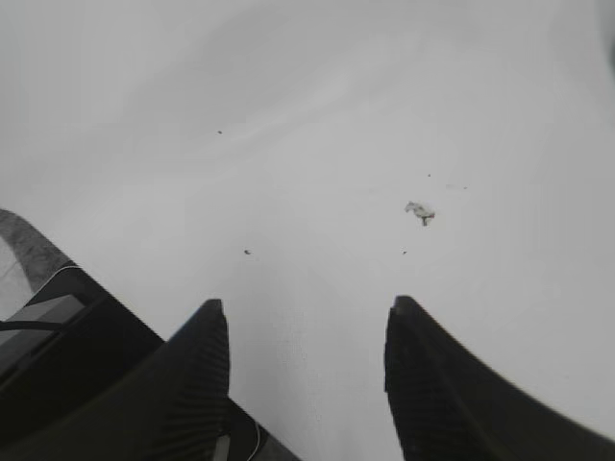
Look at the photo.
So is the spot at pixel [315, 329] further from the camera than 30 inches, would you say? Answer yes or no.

No

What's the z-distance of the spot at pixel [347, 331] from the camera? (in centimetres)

Maybe 36.5 centimetres.

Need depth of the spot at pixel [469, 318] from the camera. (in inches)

Estimated at 14.7 inches.

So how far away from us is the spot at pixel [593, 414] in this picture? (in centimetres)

The camera is 37.2 centimetres from the spot at pixel [593, 414].

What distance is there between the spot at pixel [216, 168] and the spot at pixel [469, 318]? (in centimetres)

About 23.1 centimetres.

